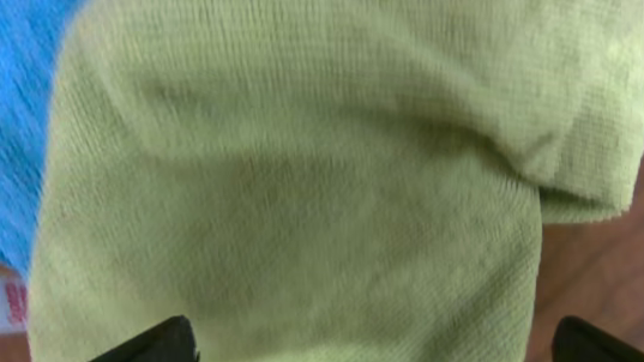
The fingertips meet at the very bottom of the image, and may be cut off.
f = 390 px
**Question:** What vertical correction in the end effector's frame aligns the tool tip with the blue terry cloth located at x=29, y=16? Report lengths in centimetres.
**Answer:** 7.4 cm up.

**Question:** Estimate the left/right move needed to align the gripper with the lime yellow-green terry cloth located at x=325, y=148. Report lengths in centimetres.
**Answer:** 1.1 cm left.

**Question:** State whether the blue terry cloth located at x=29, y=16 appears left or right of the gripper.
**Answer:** Left.

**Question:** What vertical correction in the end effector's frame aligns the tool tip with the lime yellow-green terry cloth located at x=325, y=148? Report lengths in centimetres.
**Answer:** 4.4 cm up.

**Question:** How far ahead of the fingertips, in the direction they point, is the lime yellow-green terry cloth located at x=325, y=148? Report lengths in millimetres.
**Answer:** 23 mm.

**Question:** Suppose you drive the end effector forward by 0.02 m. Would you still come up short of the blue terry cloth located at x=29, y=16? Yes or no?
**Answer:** Yes.

